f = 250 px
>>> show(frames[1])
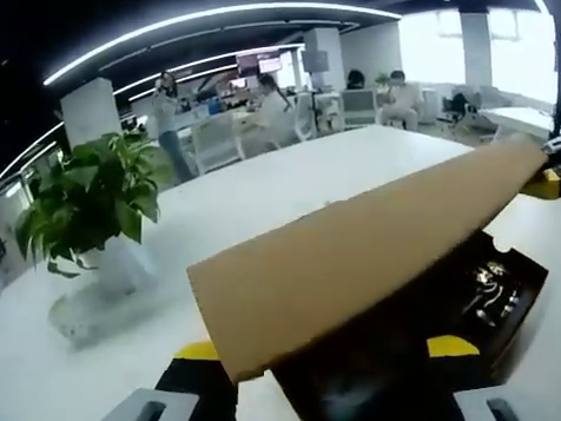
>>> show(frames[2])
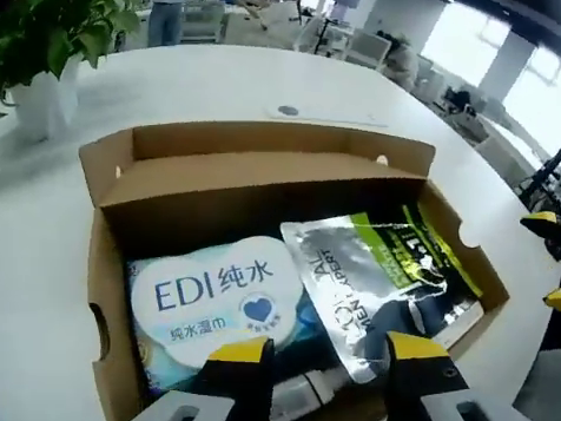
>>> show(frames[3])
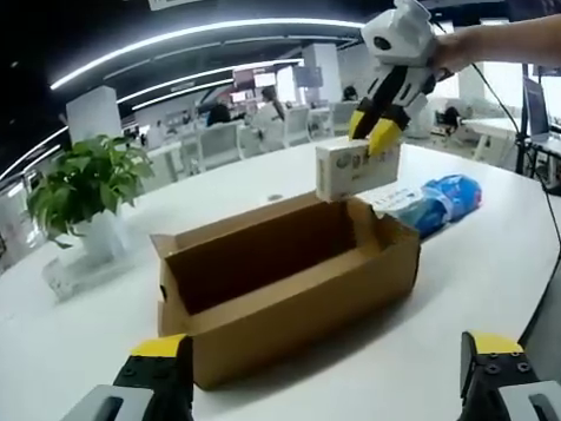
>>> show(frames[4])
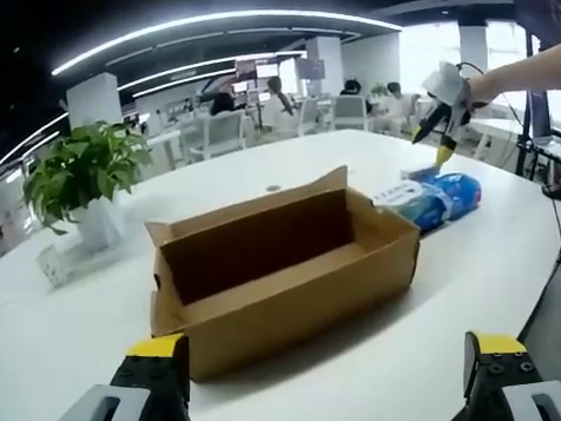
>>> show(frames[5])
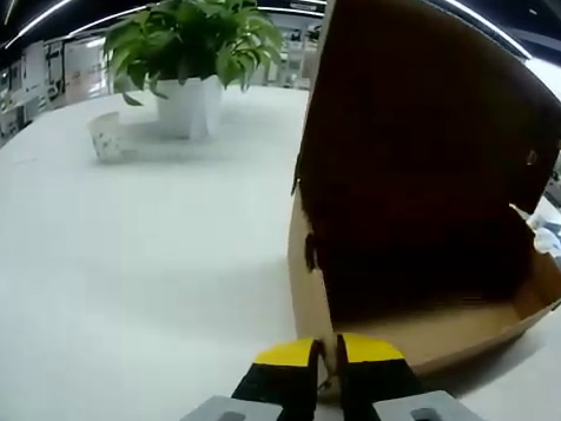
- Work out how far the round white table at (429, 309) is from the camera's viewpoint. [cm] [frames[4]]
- Around 24 centimetres.
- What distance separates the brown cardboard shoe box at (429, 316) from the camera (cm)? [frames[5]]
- Around 19 centimetres.
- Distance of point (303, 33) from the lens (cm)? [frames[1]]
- Around 577 centimetres.
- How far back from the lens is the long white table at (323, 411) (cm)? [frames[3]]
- Around 17 centimetres.
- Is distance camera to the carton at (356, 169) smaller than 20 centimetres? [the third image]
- No.
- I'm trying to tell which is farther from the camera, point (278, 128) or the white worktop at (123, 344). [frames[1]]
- Point (278, 128).
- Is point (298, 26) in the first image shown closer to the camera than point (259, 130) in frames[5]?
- No.
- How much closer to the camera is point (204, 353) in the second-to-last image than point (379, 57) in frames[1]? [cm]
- 472 centimetres.
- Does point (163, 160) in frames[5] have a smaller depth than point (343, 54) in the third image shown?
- Yes.
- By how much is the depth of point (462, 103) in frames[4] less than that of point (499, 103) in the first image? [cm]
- 238 centimetres.
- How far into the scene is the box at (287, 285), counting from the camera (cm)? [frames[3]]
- Around 34 centimetres.
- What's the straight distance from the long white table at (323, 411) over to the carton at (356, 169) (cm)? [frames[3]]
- Around 26 centimetres.
